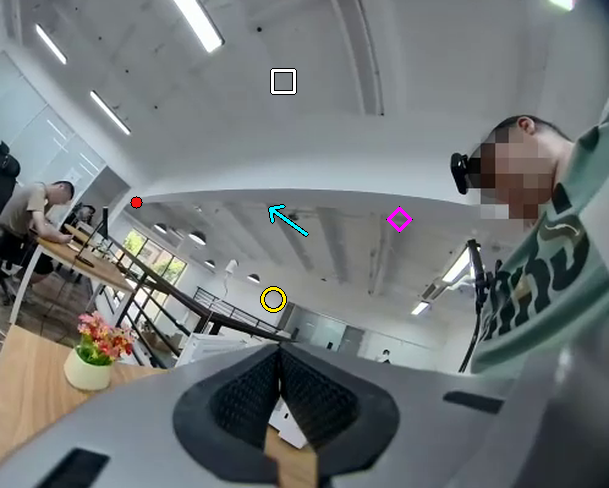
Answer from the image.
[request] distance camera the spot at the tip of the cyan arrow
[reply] 4.59 m.
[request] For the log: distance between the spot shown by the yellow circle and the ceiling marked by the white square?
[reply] 6.60 m.
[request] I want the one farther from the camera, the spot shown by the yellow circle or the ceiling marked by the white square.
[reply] The spot shown by the yellow circle.
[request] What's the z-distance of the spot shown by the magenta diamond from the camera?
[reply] 3.17 m.
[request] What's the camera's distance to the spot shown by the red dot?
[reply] 3.51 m.
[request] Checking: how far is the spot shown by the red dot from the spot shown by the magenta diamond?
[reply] 5.95 m.
